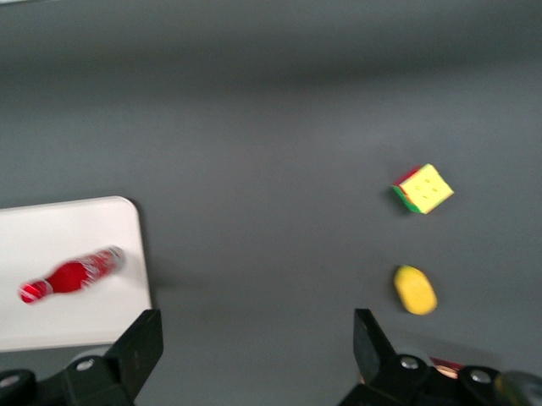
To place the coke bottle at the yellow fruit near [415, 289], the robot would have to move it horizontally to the right in the image.
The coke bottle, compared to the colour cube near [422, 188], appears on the left side in the image.
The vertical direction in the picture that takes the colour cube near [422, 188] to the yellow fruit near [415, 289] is down.
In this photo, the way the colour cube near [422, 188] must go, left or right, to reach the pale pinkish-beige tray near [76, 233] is left.
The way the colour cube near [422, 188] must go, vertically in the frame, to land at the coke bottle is down.
